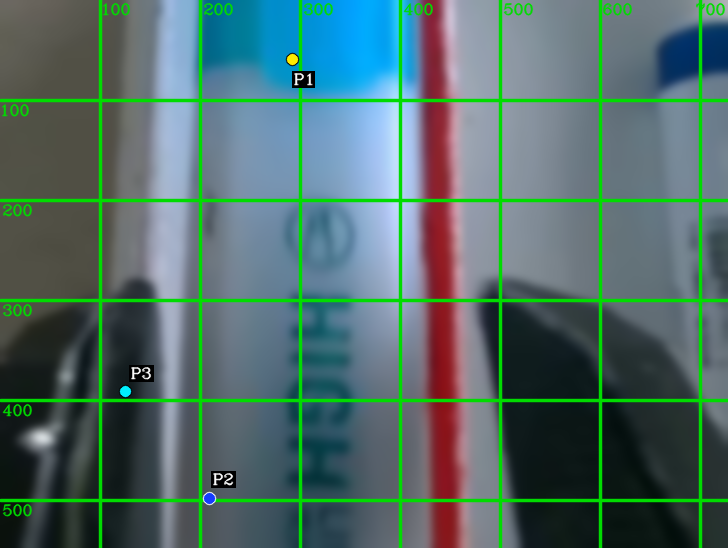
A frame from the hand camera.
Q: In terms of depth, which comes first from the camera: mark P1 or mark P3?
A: Mark P3
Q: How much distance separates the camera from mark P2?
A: 95 millimetres
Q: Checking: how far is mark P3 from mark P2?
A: 25 millimetres
